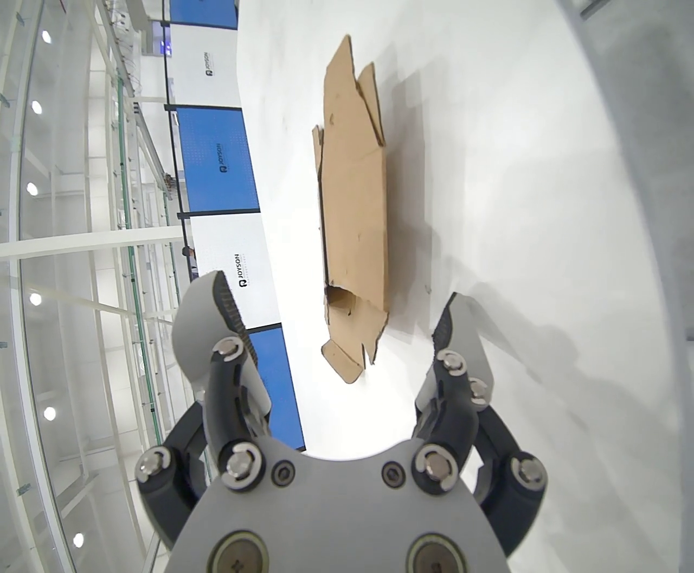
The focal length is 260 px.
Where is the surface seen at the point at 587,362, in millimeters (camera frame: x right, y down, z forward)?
(80, 22, 78)

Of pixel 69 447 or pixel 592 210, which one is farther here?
pixel 69 447

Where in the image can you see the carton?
(354, 217)

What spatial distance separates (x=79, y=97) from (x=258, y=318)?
5.92 meters

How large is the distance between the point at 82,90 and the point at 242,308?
5.86 metres

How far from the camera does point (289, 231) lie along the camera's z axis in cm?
40.6

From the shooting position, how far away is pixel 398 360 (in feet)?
0.59

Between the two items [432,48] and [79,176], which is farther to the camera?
[79,176]

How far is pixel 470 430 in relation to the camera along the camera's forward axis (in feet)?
0.23

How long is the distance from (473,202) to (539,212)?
28 millimetres

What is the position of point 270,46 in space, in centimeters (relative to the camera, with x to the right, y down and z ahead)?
(-9.4, -34.8, 34.6)

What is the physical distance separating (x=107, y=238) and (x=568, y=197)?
3.85 m

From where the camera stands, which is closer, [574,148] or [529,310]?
[574,148]

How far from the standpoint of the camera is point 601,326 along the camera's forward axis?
74 mm

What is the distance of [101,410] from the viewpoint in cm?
405.3

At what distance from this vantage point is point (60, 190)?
4.18 meters

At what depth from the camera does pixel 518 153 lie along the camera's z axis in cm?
8.8

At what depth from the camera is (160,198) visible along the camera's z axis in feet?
17.72
